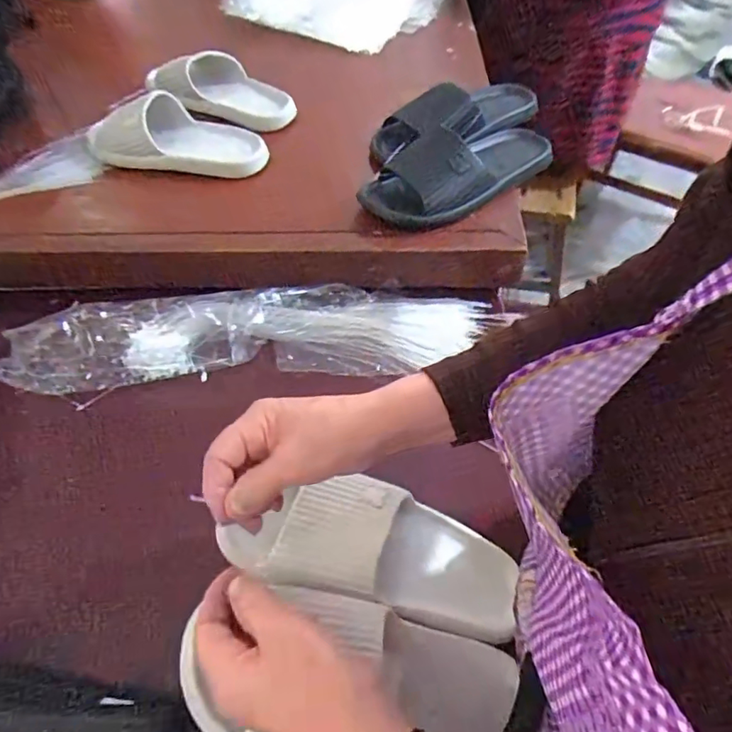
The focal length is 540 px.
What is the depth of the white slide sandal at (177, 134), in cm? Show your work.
Edge pixels: (86, 132), (268, 150)
Physical span ≈ 25.1 cm
Span in pixels = √((268 − 86)² + (150 − 132)²) = 183 px
Distance from the camera = focal length × physical span / span in pixels = 540 × 25.1 / 183 = 74.1 cm
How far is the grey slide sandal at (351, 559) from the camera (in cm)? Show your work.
Edge pixels: (214, 527), (513, 609)
Physical span ≈ 25.2 cm
Span in pixels = √((513 − 214)² + (609 − 527)²) = 310 px
Distance from the camera = focal length × physical span / span in pixels = 540 × 25.2 / 310 = 43.9 cm
